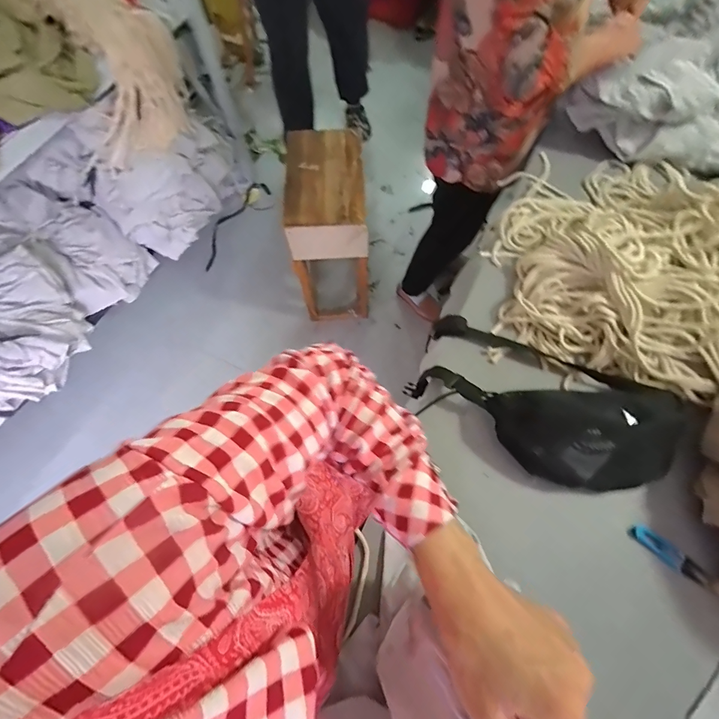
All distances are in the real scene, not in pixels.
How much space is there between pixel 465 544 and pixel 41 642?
8.16 inches

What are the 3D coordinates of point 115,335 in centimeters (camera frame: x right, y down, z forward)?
(-98.9, -9.9, 149.0)

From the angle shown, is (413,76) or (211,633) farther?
(413,76)

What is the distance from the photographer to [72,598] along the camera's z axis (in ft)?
0.396

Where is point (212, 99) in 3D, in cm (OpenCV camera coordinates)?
(-62.2, -110.1, 155.3)

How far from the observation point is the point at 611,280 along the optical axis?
1.853 ft

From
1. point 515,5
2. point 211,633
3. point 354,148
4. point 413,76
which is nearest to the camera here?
point 211,633

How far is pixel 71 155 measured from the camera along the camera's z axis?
1.138 meters

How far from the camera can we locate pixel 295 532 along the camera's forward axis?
32.8 cm

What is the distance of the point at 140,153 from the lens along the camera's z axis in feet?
3.935

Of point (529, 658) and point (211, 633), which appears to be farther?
point (529, 658)

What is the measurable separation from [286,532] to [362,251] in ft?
2.977

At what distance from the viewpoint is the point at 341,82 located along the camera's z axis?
1.689 meters

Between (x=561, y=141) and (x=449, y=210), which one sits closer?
(x=561, y=141)

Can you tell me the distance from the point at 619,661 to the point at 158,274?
1.744 m

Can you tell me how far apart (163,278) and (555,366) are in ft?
5.016

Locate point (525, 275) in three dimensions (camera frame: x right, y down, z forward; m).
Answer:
(0.290, -0.146, 0.640)

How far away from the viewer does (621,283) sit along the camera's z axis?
0.554 meters

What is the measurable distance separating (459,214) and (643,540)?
0.916 metres

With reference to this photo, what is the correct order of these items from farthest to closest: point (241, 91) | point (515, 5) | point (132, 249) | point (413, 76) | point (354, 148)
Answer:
point (241, 91)
point (413, 76)
point (132, 249)
point (354, 148)
point (515, 5)

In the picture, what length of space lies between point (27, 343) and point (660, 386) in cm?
154.3

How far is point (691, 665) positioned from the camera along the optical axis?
452mm

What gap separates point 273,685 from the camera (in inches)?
6.36
